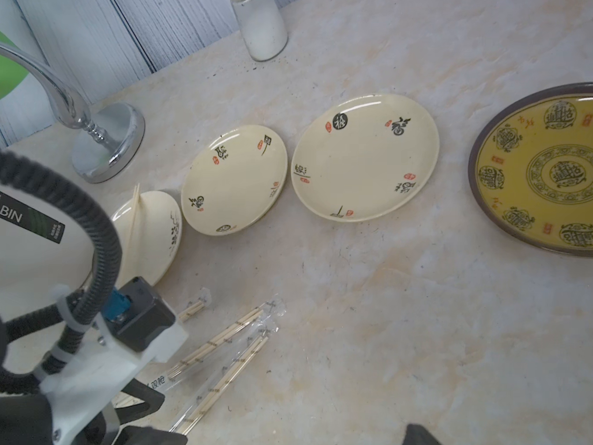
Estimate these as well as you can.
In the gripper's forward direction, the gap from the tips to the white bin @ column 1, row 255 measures 9.2 inches.
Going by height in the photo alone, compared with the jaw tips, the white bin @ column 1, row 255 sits higher.
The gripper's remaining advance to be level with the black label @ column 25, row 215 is 10.6 inches.
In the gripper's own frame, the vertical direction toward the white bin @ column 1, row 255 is down.
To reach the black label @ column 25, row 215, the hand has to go left.
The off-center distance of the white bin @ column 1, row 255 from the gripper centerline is 12.4 inches to the left.
